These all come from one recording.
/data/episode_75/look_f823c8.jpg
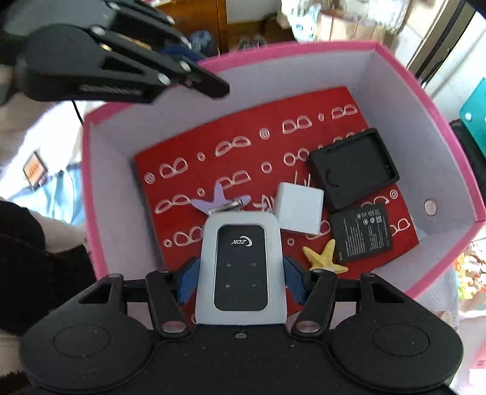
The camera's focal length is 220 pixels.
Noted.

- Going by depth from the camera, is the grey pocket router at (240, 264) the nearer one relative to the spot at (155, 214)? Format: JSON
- {"answer": true}
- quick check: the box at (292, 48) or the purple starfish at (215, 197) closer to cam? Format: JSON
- {"answer": "box"}
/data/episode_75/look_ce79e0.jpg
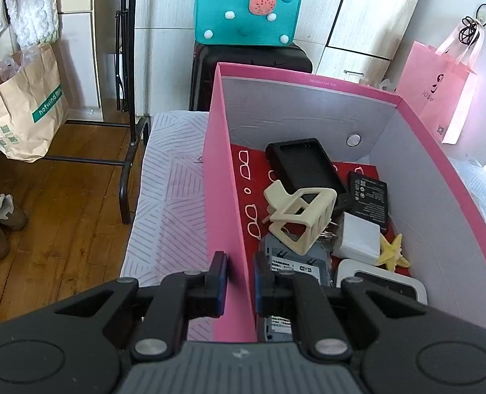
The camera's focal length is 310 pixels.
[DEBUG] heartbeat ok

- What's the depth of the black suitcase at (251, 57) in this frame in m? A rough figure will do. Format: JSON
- {"answer_m": 0.83}
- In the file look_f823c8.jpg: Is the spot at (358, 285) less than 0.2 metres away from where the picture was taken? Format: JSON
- {"answer": true}
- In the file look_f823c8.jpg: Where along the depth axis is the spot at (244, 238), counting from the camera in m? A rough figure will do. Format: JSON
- {"answer_m": 0.15}
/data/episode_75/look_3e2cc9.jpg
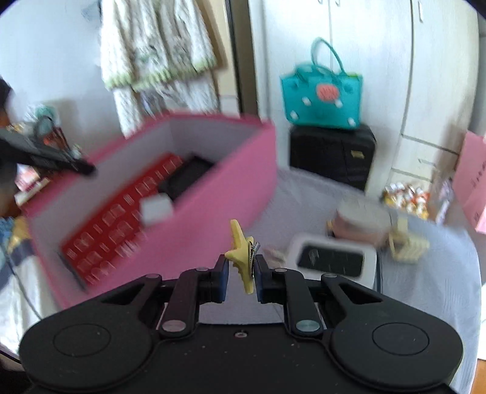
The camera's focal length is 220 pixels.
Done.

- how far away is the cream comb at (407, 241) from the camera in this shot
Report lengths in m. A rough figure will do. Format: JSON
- {"answer_m": 0.20}
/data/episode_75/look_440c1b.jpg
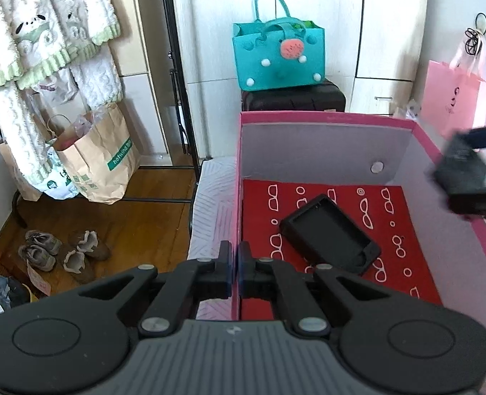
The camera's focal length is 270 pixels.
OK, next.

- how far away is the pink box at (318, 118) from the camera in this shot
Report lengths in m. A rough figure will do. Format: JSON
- {"answer_m": 0.26}
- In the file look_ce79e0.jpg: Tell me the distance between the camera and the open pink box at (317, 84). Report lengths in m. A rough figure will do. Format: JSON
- {"answer_m": 0.28}
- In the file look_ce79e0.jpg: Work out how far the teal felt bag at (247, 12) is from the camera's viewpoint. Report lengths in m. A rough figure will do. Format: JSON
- {"answer_m": 0.74}
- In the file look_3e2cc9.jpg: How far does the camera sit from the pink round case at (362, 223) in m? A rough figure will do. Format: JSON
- {"answer_m": 0.22}
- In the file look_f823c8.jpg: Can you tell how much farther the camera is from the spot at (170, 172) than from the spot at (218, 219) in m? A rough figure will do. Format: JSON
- {"answer_m": 0.06}
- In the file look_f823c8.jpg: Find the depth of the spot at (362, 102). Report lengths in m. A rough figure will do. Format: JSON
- {"answer_m": 0.22}
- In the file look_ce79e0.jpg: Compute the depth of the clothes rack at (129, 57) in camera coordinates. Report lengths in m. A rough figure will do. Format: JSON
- {"answer_m": 0.93}
